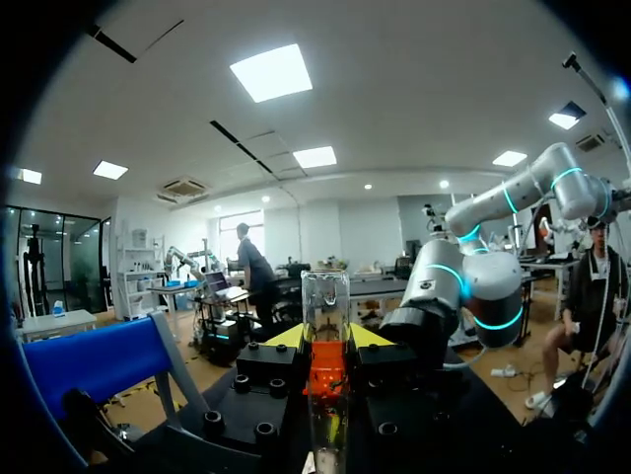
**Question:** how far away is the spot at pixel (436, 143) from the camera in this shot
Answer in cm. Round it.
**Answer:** 263 cm

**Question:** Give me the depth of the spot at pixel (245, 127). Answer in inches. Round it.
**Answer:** 81 in

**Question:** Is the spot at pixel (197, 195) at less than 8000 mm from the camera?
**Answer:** yes

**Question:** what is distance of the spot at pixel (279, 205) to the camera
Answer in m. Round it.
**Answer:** 5.37 m

